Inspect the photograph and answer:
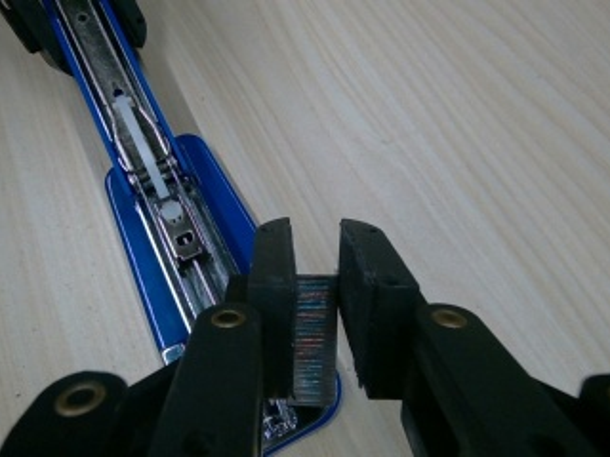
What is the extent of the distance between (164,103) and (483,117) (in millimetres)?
155

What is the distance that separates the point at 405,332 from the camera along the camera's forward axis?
7.6 cm

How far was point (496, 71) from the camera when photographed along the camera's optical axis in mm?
212

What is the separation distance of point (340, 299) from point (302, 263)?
0.263ft

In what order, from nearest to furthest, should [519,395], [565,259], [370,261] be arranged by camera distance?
[519,395], [370,261], [565,259]

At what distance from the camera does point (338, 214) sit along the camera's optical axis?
18.5 cm

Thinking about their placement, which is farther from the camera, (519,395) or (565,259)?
(565,259)

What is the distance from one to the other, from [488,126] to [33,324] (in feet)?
0.73

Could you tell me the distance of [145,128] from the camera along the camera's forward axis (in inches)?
6.23

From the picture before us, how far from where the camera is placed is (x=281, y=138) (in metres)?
0.20

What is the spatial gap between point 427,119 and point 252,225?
0.328ft

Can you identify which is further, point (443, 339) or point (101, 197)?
point (101, 197)

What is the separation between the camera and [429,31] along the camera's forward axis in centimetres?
22.0

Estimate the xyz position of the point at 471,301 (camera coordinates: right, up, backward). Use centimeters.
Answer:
(6.8, -3.0, -17.4)

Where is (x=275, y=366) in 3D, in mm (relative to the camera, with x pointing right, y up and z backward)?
(-6, -26, -77)

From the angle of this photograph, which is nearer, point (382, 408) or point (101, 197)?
point (382, 408)

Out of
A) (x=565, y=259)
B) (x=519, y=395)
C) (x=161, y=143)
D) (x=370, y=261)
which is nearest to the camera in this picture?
(x=519, y=395)

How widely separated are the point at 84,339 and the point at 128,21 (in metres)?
0.14

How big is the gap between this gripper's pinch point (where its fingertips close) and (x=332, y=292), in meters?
0.02

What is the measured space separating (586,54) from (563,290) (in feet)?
0.41

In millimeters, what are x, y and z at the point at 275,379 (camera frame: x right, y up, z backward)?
(-6, -29, -78)

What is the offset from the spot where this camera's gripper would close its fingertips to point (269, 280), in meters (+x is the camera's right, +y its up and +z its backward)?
(-0.008, -0.003, 0.037)

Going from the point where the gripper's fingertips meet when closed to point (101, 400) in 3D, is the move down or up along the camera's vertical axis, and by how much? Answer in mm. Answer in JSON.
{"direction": "down", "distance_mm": 17}

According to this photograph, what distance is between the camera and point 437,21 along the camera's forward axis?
0.22m

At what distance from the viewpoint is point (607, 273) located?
0.18 m

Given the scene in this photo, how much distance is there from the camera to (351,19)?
222mm

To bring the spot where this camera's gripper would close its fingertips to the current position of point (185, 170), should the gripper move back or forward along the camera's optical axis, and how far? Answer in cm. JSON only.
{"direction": "forward", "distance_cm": 4.4}
